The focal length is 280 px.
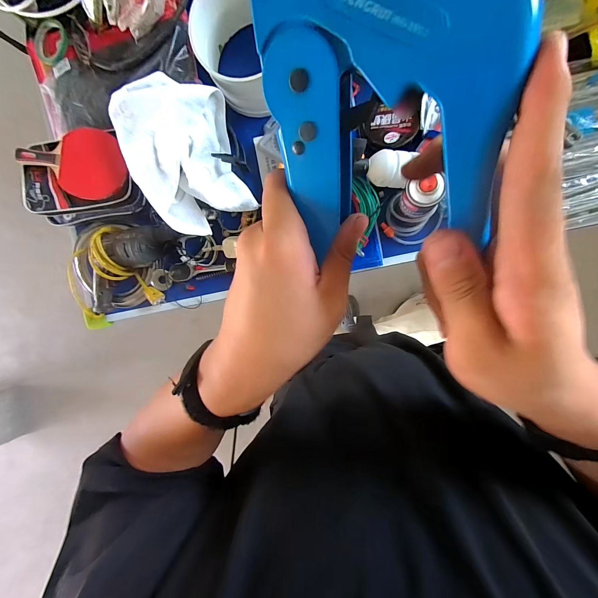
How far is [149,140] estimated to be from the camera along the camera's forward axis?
0.571 meters

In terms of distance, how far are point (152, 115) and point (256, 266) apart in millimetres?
581

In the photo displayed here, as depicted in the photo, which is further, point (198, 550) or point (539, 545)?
point (198, 550)

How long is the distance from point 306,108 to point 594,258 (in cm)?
223.6

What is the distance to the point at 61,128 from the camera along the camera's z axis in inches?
29.68

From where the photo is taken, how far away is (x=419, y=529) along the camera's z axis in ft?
0.603

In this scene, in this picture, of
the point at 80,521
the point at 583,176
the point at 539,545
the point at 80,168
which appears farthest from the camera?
the point at 80,168

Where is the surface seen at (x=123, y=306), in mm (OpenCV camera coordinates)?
(-454, 21, 748)

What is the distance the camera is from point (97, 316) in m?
0.733

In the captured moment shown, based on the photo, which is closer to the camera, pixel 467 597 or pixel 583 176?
pixel 467 597

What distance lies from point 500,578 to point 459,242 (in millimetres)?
189

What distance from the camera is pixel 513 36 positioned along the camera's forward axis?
3.75 inches

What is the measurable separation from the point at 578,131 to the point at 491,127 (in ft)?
2.166

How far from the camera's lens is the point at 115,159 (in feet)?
2.038

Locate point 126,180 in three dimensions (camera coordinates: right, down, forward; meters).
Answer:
(-0.379, -0.260, 0.643)

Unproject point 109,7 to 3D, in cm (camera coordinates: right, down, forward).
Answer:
(-40.4, -62.1, 63.2)

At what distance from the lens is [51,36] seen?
71.0 cm

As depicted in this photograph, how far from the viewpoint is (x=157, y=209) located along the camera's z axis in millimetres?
580

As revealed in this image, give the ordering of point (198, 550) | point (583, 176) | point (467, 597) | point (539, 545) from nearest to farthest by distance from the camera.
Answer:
point (467, 597) → point (539, 545) → point (198, 550) → point (583, 176)

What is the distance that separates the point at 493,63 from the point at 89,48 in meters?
0.904

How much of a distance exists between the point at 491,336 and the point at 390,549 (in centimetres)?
15.6

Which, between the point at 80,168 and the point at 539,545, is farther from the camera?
the point at 80,168

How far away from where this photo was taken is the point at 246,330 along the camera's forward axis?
6.54 inches
